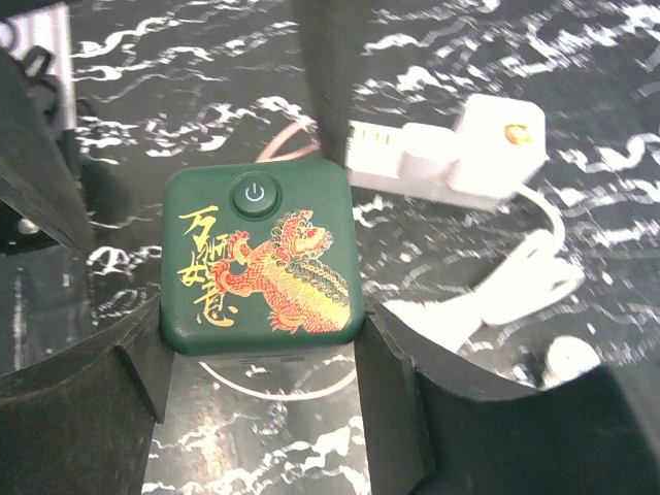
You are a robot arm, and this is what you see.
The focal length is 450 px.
**Question:** How far from the surface at (14, 151) is the surface at (65, 251)?
1. 54.1 cm
2. 156.0 cm
3. 31.9 cm
4. 91.9 cm
**Answer:** 3. 31.9 cm

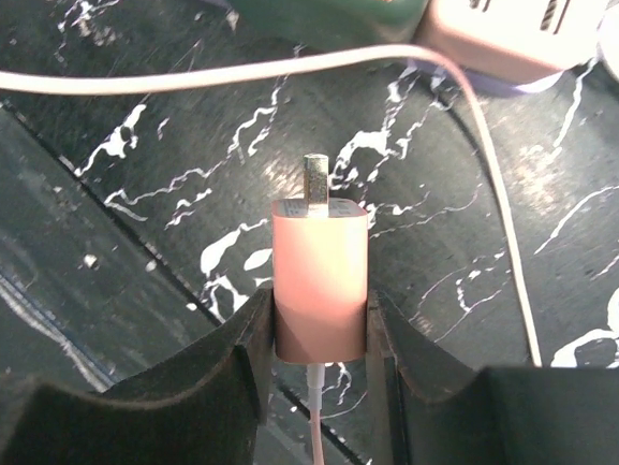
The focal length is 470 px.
**Question:** How far from the surface at (587, 255) is the surface at (573, 272)?
**Answer:** 0.9 cm

